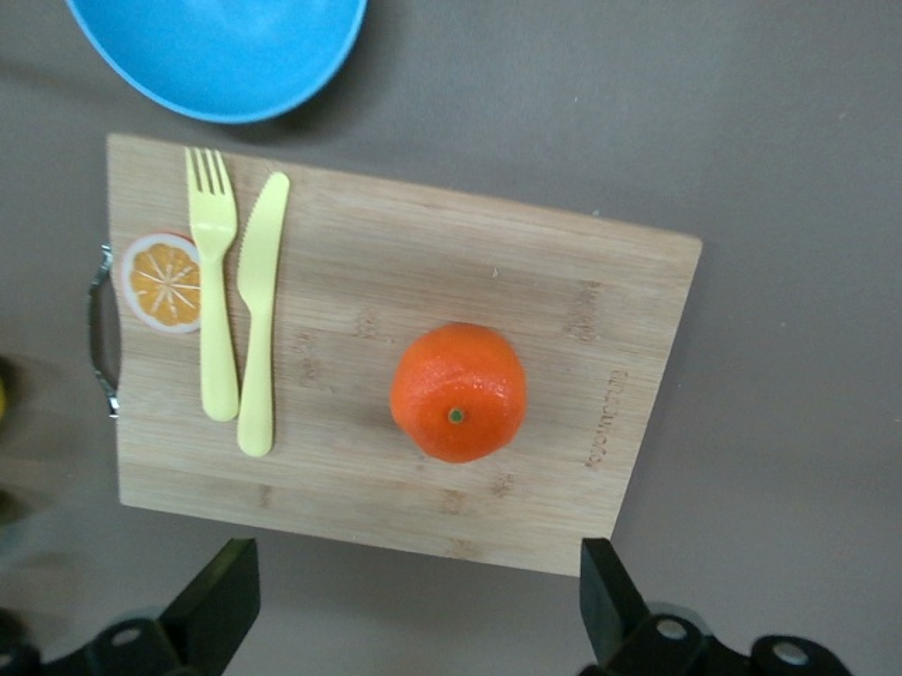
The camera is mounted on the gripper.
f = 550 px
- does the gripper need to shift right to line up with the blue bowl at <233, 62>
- Nope
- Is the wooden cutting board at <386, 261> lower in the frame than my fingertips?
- Nope
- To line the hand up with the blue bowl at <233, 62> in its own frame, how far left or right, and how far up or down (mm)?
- Left: 104 mm, up: 196 mm
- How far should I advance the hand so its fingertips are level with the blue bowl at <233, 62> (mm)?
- 130 mm
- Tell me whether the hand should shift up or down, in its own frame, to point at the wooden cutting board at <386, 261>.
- Up
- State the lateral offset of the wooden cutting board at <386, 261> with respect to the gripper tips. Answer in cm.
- Left: 2.9 cm
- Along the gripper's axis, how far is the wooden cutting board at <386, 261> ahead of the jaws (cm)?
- 15.6 cm
